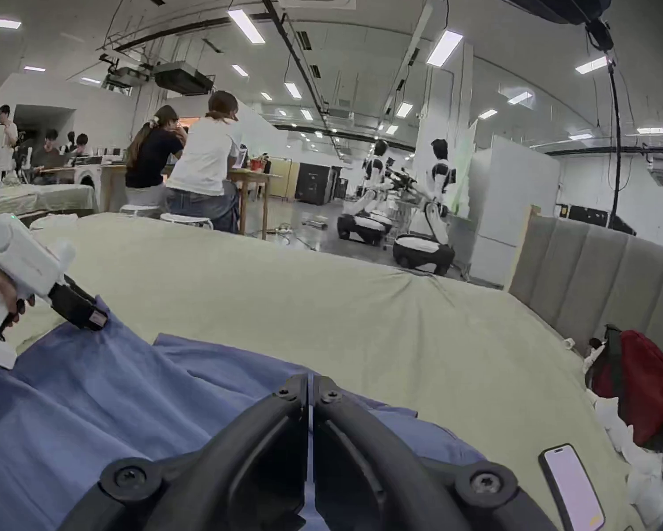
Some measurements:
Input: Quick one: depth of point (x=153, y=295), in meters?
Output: 0.40 meters
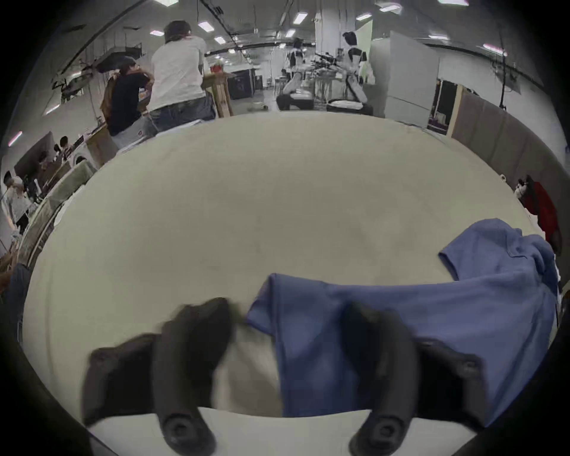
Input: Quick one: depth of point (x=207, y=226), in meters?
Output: 0.16 meters
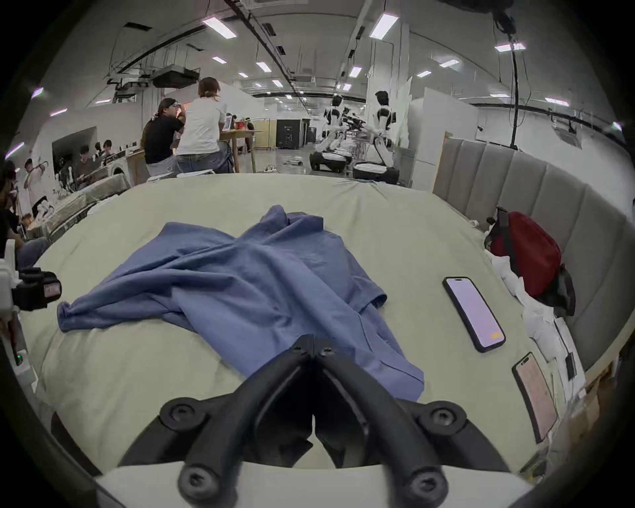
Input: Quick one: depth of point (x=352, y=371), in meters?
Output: 0.07 meters
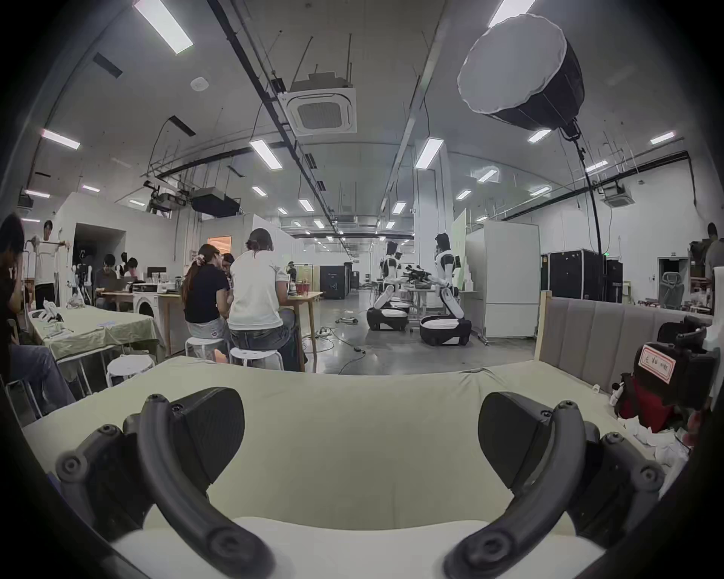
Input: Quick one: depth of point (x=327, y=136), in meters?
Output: 5.11 meters
